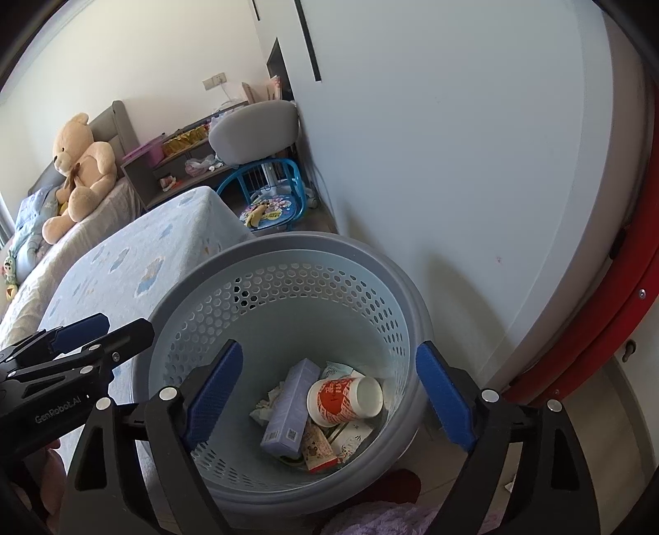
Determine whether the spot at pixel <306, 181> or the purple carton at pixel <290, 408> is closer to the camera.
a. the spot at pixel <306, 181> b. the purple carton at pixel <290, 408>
b

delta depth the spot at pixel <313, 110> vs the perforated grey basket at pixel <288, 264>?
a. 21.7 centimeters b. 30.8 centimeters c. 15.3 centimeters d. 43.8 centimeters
b

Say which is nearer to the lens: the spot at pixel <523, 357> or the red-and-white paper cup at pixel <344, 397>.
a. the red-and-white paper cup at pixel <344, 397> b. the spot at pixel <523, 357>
b

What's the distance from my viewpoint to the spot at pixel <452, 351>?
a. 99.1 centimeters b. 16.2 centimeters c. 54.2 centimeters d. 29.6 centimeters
d

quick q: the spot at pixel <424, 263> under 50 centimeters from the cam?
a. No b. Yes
b

